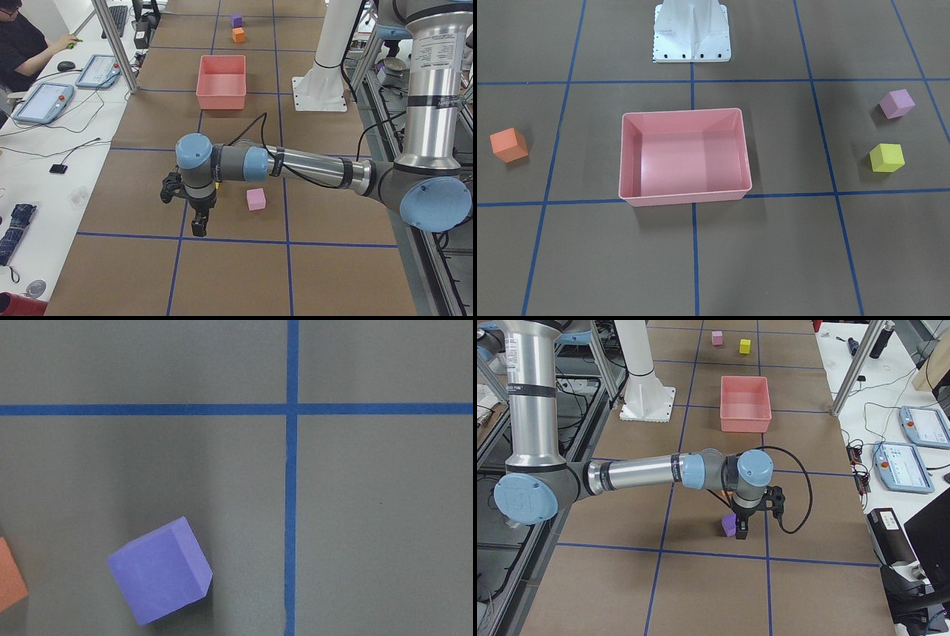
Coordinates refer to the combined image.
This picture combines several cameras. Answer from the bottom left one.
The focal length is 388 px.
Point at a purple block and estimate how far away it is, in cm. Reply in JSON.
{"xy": [161, 569], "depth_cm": 30.6}
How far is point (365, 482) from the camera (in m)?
0.356
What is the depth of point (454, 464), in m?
0.351
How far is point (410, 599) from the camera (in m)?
0.362
